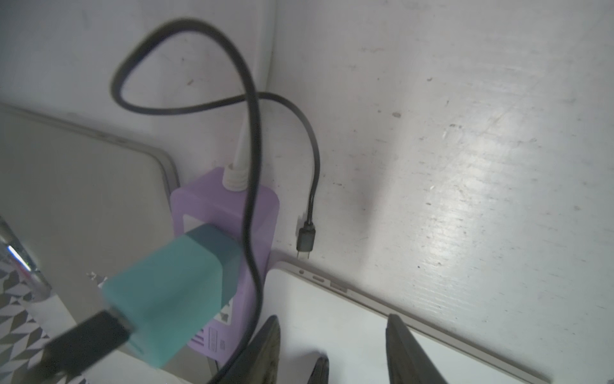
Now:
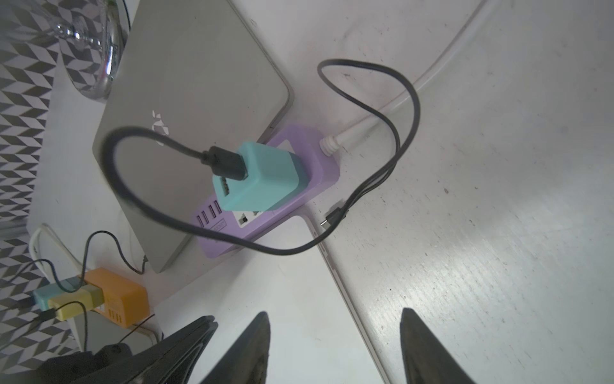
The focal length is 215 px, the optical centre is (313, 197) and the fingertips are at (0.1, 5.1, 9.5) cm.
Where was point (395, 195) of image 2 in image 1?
[345, 168]
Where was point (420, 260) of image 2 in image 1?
[426, 214]
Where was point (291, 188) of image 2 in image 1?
[220, 271]
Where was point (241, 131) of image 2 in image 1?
[156, 230]
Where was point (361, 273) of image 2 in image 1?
[377, 272]
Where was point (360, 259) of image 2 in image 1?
[365, 260]
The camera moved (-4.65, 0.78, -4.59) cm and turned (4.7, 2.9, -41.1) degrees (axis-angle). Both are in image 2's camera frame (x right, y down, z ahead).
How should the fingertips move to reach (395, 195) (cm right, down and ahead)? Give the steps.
Match in image 1: (345, 168)
Lens distortion: small
Without the rotation = (345, 168) rotated by (-4.7, -2.9, 41.1) degrees = (340, 209)
Shift in x = 340 - 395 = -55 px
Pixels from centre = 340 - 313 = 27 px
Depth = (focal length * move right - pixels from centre * move ahead) / shift = (215 * (-4.65) - 27 * (-4.59)) / (-55) = (-999.75 - (-123.93)) / (-55) = -875.82 / (-55) = 15.9 cm
Right of the camera = (x - centre x) * depth / focal length = (395 - 313) * 15.9 / 215 = 6.1 cm
Down from the camera = (y - centre y) * depth / focal length = (195 - 197) * 15.9 / 215 = -0.1 cm
Offset = (right, down, depth) - fingertips = (6.1, -0.1, 15.9) - (0.1, 5.1, 9.5) = (6.0, -5.2, 6.4) cm
Between the fingers? no
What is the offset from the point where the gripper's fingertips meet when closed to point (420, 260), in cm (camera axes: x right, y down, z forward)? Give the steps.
Match in image 1: (426, 214)
Lens distortion: small
Without the rotation = (426, 214) rotated by (-4.7, -2.9, 41.1) degrees = (371, 297)
Shift in x = 371 - 420 = -49 px
Pixels from centre = 371 - 313 = 58 px
Depth = (focal length * move right - pixels from centre * move ahead) / shift = (215 * (-4.65) - 58 * (-4.59)) / (-49) = (-999.75 - (-266.22)) / (-49) = -733.53 / (-49) = 15.0 cm
Right of the camera ~ 7.4 cm
Down from the camera ~ 4.1 cm
Offset = (right, down, depth) - fingertips = (7.4, 4.1, 15.0) - (0.1, 5.1, 9.5) = (7.3, -1.0, 5.5) cm
Between the fingers? no
